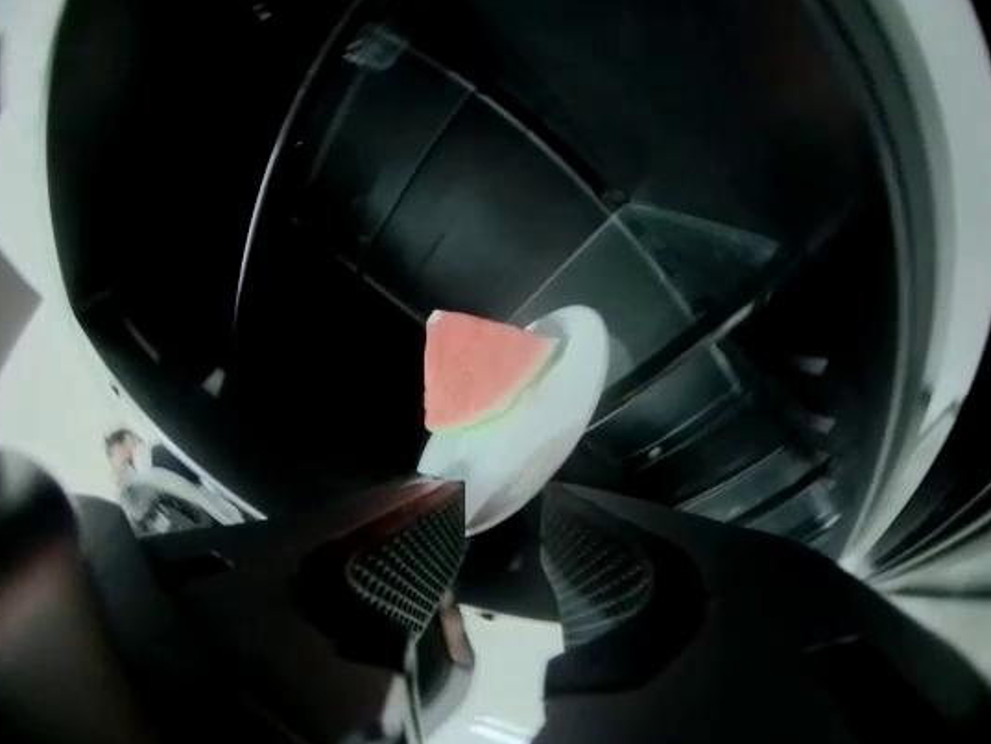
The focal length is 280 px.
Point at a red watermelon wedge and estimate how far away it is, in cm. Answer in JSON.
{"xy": [477, 366], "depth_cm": 14.9}
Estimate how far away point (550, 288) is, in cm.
35.9
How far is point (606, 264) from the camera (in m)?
0.34
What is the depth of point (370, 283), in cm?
36.8
